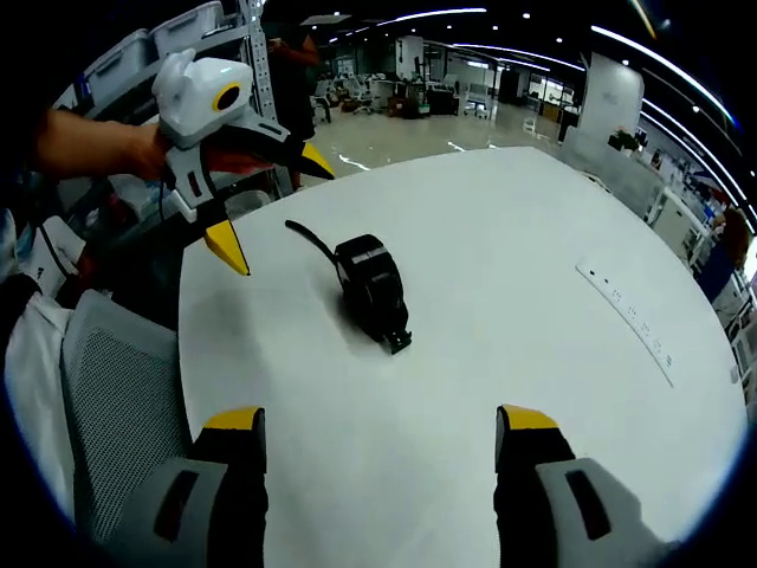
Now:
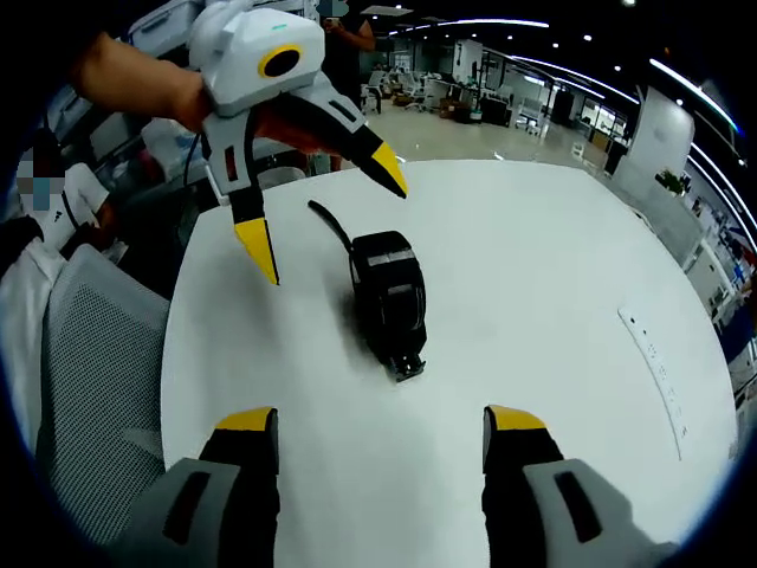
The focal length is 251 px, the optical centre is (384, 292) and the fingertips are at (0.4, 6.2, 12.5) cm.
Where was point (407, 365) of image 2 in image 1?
[397, 338]
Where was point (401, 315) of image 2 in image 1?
[385, 295]
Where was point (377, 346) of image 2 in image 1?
[370, 327]
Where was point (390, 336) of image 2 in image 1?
[379, 316]
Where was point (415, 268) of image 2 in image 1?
[389, 259]
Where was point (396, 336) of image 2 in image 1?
[385, 316]
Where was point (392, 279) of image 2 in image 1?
[373, 271]
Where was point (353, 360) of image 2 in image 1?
[351, 344]
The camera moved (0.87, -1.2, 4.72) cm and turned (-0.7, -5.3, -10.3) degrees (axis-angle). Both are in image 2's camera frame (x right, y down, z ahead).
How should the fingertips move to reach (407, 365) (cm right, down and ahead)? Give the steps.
Same point in image 1: (397, 338)
Lens distortion: small
With the camera's turn undone = (397, 338) rotated by (0.7, 5.3, 10.3) degrees = (412, 339)
Disparity in y = 339 - 365 = -26 px
Pixels from centre = 339 - 292 = 47 px
Depth = (focal length × move down - pixels from centre × move ahead) / disparity = (251 × (-1.2) - 47 × 4.72) / (-26) = (-301.2 - 221.84) / (-26) = -523.04 / (-26) = 20.1 cm
Right of the camera ≈ 1.9 cm
Down from the camera ≈ 6.0 cm
Offset = (right, down, depth) - fingertips = (1.9, 6.0, 20.1) - (0.4, 6.2, 12.5) = (1.5, -0.2, 7.6) cm
Between the fingers? no
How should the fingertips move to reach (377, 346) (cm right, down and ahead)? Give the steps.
Same point in image 1: (370, 327)
Lens distortion: small
With the camera's turn undone = (370, 327) rotated by (0.7, 5.3, 10.3) degrees = (387, 323)
Disparity in y = 323 - 346 = -23 px
Pixels from centre = 323 - 292 = 31 px
Depth = (focal length × move down - pixels from centre × move ahead) / disparity = (251 × (-1.2) - 31 × 4.72) / (-23) = (-301.2 - 146.32) / (-23) = -447.52 / (-23) = 19.5 cm
Right of the camera = (x - centre x) × depth / focal length = (377 - 384) × 19.5 / 251 = -0.5 cm
Down from the camera = (y - centre y) × depth / focal length = (346 - 292) × 19.5 / 251 = 4.2 cm
Offset = (right, down, depth) - fingertips = (-0.5, 4.2, 19.5) - (0.4, 6.2, 12.5) = (-0.9, -2.0, 7.0) cm
Between the fingers? no
